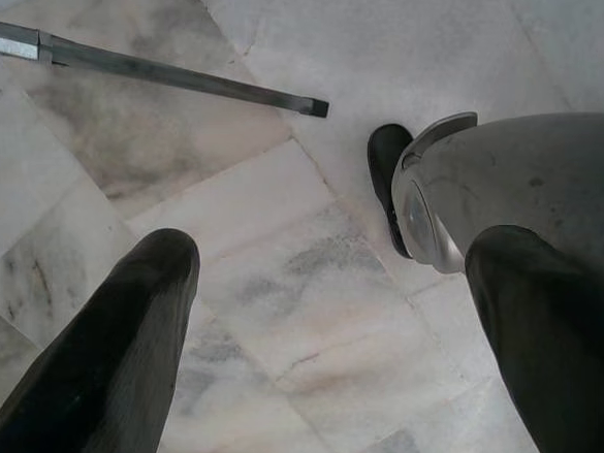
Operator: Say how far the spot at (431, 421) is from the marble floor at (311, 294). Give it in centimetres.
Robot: approximately 28.0 cm
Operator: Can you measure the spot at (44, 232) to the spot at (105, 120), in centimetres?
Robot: approximately 21.1 cm
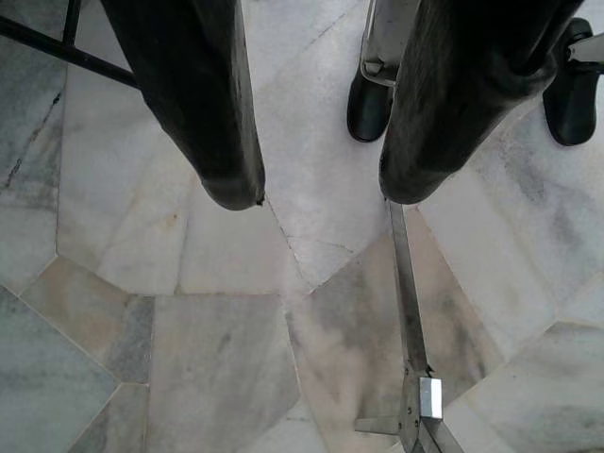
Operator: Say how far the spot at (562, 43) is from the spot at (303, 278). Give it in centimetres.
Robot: approximately 54.0 cm
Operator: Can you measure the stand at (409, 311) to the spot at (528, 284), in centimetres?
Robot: approximately 33.2 cm
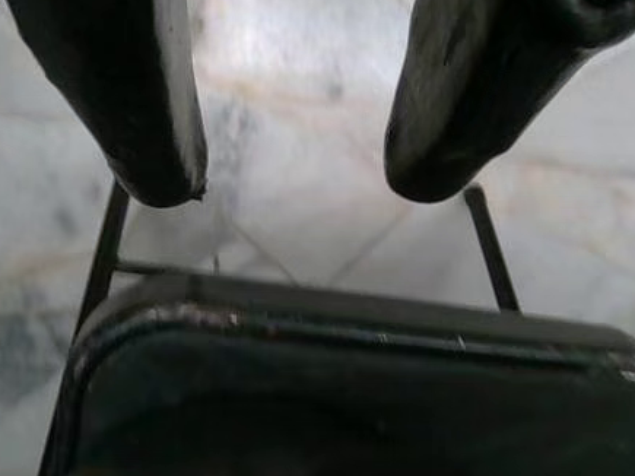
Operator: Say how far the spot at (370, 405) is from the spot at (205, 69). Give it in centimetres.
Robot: approximately 42.7 cm
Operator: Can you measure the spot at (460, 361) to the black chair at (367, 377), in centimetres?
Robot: approximately 4.9 cm
